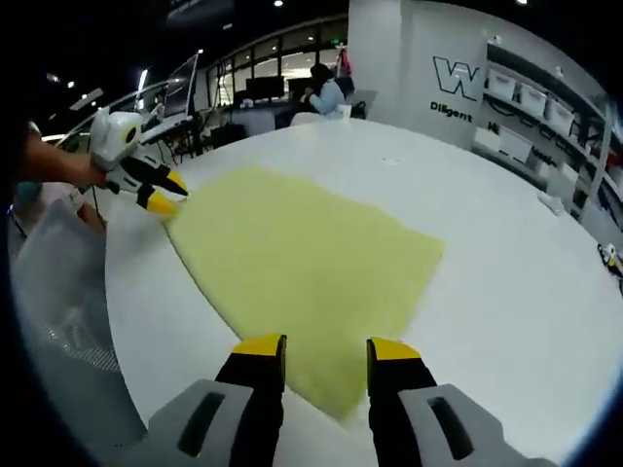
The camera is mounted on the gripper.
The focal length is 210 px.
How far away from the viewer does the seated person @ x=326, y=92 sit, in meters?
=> About 1.667m from the camera.
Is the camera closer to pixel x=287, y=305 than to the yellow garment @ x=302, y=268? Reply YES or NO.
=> YES.
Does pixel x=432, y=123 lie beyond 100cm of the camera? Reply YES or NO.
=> YES.
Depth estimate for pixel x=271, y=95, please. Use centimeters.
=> About 228.8cm.
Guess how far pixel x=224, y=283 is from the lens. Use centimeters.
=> About 18.5cm.
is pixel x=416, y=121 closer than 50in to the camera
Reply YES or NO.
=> NO.
